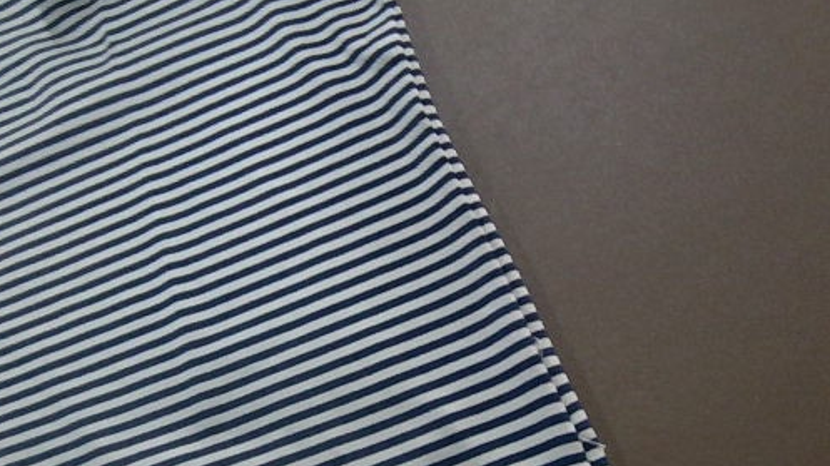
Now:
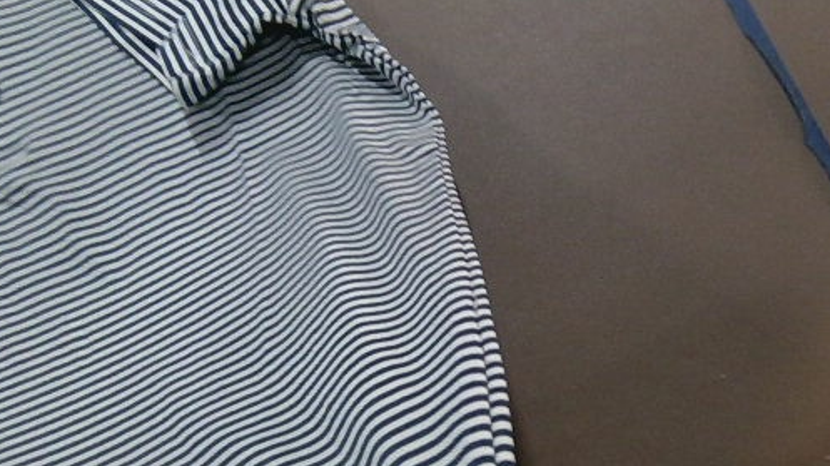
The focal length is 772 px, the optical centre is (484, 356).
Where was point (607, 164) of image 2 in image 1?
[760, 161]
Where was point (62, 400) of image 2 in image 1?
out of view
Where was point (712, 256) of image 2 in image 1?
out of view
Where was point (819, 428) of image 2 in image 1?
out of view
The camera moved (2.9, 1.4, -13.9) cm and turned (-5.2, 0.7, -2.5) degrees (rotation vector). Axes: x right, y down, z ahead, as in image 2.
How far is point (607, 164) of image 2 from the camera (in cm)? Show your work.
Match in image 1: (760, 161)
Lens distortion: small
Without the rotation = (760, 161) rotated by (5.2, -0.7, 2.5) degrees = (767, 98)
Parallax in x = 767 - 607 = 160 px
Pixels from centre = 767 - 484 = 283 px
Depth = (focal length × move right - pixels from centre × move ahead) / parallax = (772 × 2.9 - 283 × (-13.9)) / 160 = (2238.8 - (-3933.7)) / 160 = 6172.5 / 160 = 38.6 cm
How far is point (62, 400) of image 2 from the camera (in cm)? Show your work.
Match in image 1: out of view, so can't triangulate
Depth by eye ≈ 38.3 cm
